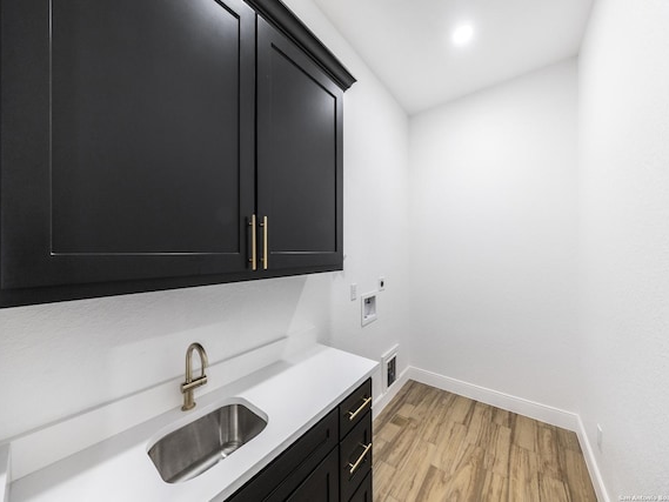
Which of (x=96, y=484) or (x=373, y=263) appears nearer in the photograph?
(x=96, y=484)

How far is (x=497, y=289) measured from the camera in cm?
232

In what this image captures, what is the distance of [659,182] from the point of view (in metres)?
0.87

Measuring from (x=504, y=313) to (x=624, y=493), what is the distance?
1297mm

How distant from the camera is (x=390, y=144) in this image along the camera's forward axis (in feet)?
8.14

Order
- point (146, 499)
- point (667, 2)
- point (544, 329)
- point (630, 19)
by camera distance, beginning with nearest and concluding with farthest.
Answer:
1. point (146, 499)
2. point (667, 2)
3. point (630, 19)
4. point (544, 329)

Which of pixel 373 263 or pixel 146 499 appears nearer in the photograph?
pixel 146 499

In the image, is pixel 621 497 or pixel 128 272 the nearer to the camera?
pixel 128 272

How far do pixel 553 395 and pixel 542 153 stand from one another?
6.37 ft

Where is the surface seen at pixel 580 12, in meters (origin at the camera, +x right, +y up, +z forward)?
(1.50, 1.45, 1.58)

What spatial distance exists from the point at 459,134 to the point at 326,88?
1.72 metres

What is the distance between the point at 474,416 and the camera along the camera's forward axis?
2.21 m

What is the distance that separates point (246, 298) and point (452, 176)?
2195mm

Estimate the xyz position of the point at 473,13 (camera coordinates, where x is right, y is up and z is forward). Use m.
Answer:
(0.84, 1.44, 1.60)

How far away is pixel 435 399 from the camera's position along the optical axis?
8.11 ft

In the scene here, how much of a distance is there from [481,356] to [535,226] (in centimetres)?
123

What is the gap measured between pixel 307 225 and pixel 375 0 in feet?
4.73

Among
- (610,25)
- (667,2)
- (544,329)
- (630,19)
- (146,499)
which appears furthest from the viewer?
(544,329)

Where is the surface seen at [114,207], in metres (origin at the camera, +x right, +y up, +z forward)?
(-0.52, 0.10, 0.66)

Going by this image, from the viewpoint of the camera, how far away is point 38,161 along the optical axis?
550 mm

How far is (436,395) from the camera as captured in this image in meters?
2.53

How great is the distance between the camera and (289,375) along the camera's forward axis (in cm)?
127

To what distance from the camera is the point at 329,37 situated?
175cm
